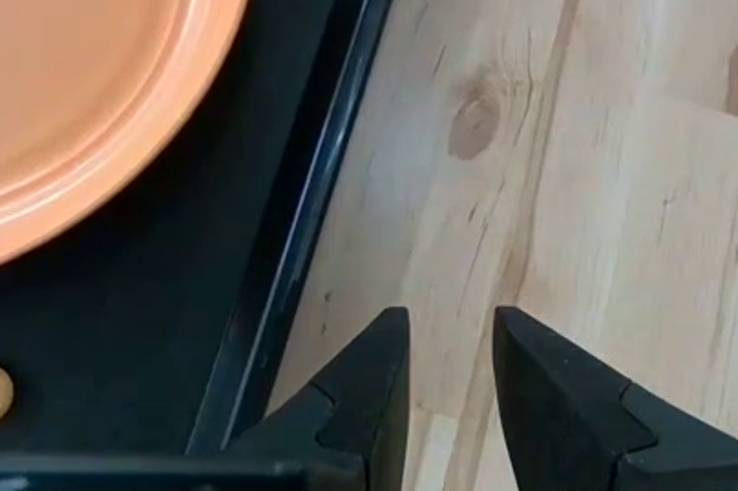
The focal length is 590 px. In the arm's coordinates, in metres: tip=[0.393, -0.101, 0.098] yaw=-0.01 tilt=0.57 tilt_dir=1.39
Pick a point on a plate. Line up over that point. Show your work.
Plate: pixel (28, 19)
Spot straight below the gripper: (403, 349)
Error right in the picture ≈ -0.136 m
Error up in the picture ≈ 0.116 m
Picture right, in the arm's axes = (cos(yaw), sin(yaw)) = (cos(-0.01), sin(-0.01)) = (1.000, -0.010)
Picture up, in the arm's axes = (-sin(yaw), cos(yaw)) = (0.010, 1.000)
Move = error right * picture right + error up * picture up = -0.136 * (1.000, -0.010) + 0.116 * (0.010, 1.000) = (-0.135, 0.117) m
Target = tip + move = (0.393, -0.101) + (-0.135, 0.117) = (0.258, 0.016) m
Distance to move = sqrt((-0.135)^2 + 0.117^2) = 0.179 m
Lined up before moving (within 0.02 m)? 0.179 >= 0.02, so no
